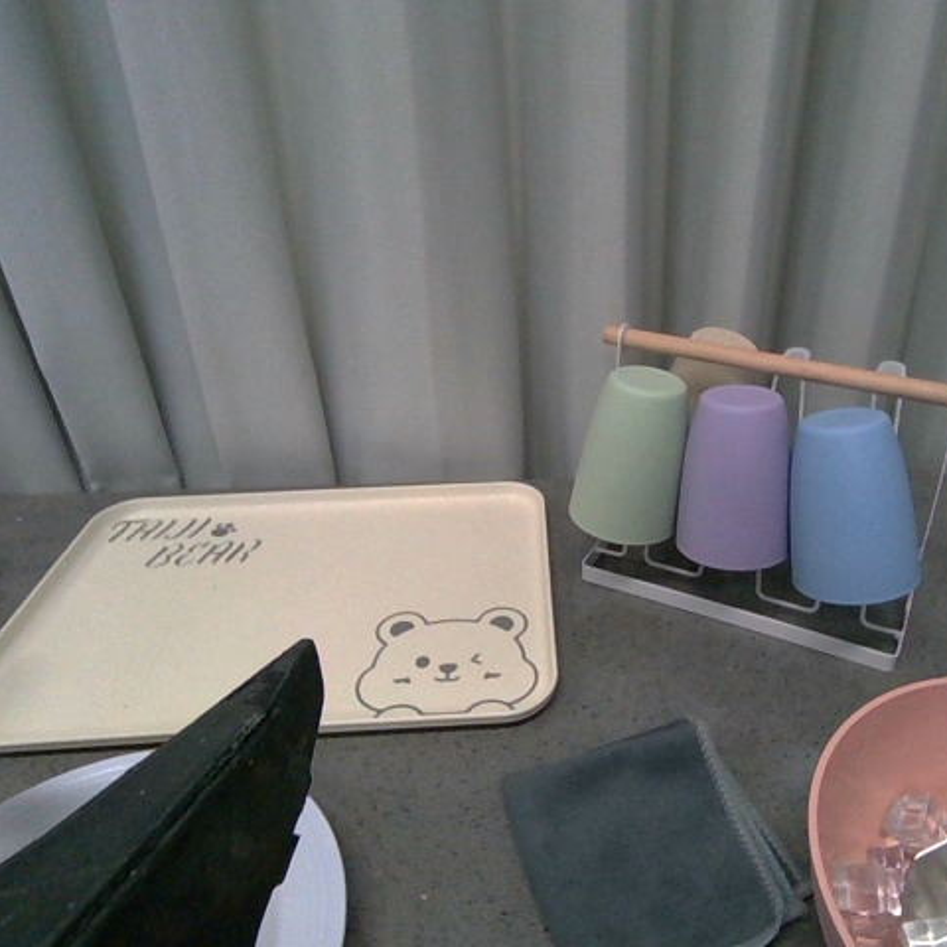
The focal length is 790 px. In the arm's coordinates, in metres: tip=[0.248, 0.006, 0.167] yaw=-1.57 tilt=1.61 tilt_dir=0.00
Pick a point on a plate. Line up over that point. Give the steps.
Plate: at (312, 890)
Spot straight below the gripper: below the picture
Error right in the picture: about -0.135 m
Error up in the picture: about 0.156 m
Picture right, in the arm's axes = (cos(yaw), sin(yaw)) = (cos(-1.57), sin(-1.57)) = (0.001, -1.000)
Picture up, in the arm's axes = (-sin(yaw), cos(yaw)) = (1.000, 0.001)
Move = error right * picture right + error up * picture up = -0.135 * (0.001, -1.000) + 0.156 * (1.000, 0.001) = (0.156, 0.135) m
Goal = tip + move = (0.248, 0.006) + (0.156, 0.135) = (0.404, 0.141) m
Distance to move = sqrt(0.156^2 + 0.135^2) = 0.206 m
Lined up before the move (within 0.02 m)? 0.206 >= 0.02, so no
